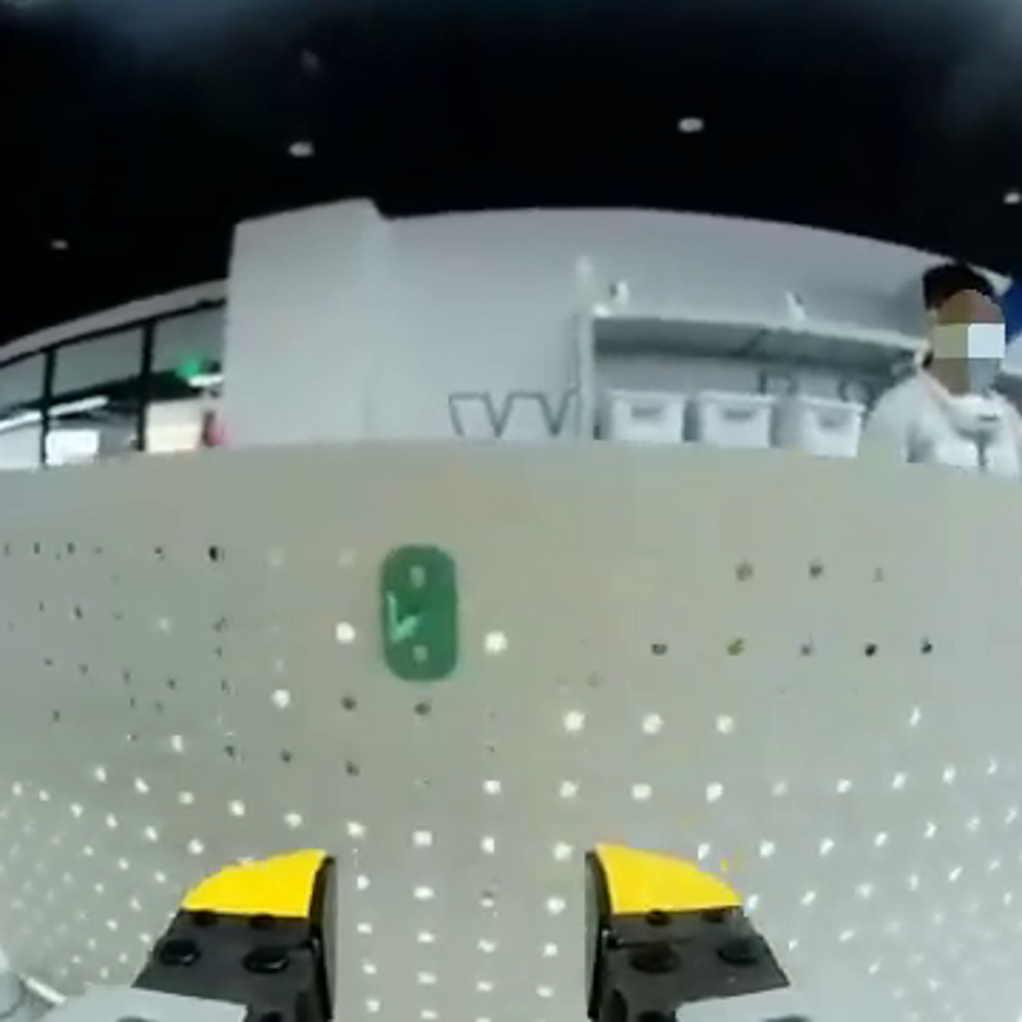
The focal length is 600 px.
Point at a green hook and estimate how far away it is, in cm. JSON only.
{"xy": [415, 611], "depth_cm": 19.5}
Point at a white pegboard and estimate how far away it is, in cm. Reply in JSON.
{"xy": [535, 782], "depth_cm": 19.5}
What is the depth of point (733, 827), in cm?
18.5
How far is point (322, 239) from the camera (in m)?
2.569
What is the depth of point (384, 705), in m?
0.201
